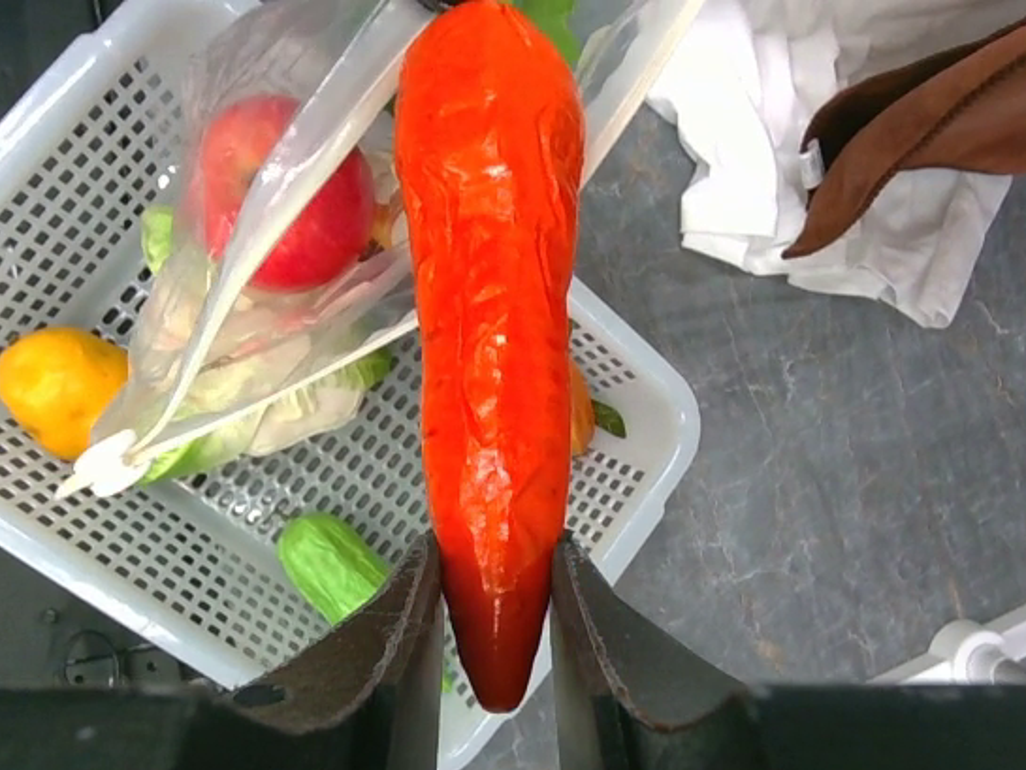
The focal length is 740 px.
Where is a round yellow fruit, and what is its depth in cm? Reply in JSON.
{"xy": [57, 377], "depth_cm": 35.5}
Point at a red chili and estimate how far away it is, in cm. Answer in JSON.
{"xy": [488, 113], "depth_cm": 14.4}
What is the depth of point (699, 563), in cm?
52.8
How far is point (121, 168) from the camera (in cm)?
36.5
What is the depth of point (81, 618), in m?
0.429
